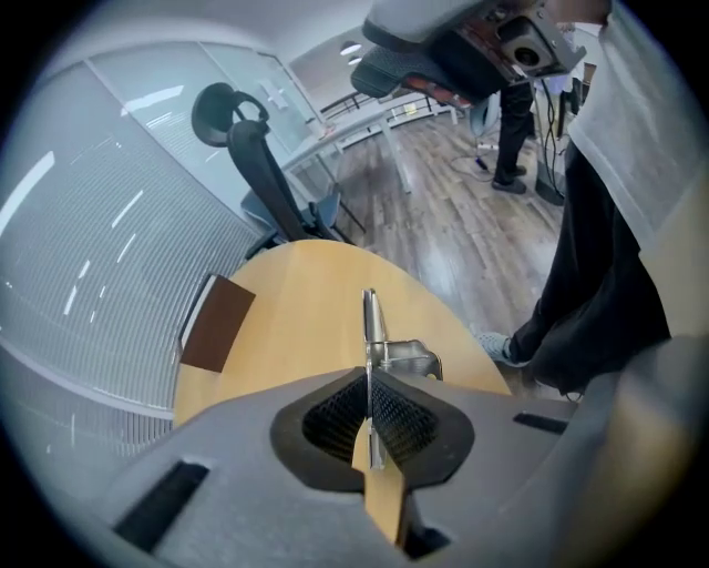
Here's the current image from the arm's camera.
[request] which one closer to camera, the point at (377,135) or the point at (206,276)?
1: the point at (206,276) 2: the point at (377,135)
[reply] 1
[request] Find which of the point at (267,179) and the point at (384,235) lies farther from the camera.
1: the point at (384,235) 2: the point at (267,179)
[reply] 1
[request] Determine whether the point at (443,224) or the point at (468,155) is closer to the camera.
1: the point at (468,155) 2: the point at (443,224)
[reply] 2
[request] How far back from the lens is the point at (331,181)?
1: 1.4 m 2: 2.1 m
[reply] 2
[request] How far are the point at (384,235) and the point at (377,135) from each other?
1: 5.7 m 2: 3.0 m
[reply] 2
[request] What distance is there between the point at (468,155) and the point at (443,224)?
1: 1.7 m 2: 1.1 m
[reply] 2
